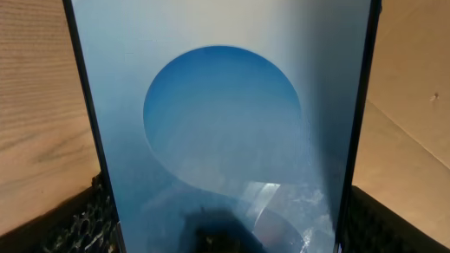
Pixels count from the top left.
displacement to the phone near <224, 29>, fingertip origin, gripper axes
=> It's 0.0 cm to the left, 5.7 cm up and 0.0 cm back.
